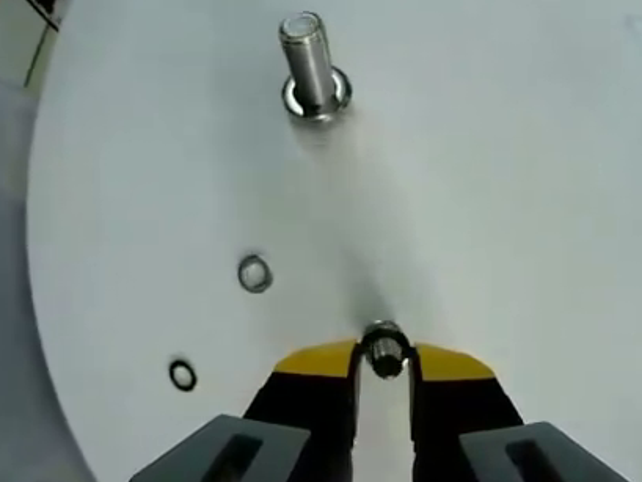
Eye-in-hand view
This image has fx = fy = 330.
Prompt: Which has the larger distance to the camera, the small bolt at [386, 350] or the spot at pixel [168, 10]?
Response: The spot at pixel [168, 10] sits farther back.

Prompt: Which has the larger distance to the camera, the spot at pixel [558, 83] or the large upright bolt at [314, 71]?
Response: The spot at pixel [558, 83] sits farther back.

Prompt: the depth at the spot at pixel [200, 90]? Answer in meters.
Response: I'd say 0.190 m.

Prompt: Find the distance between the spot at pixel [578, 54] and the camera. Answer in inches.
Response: Depth: 6.2 in.

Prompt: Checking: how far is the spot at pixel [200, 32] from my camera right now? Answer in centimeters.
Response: That's 20.1 cm.

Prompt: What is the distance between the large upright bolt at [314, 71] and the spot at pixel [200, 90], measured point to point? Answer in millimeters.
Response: Close to 99 mm.

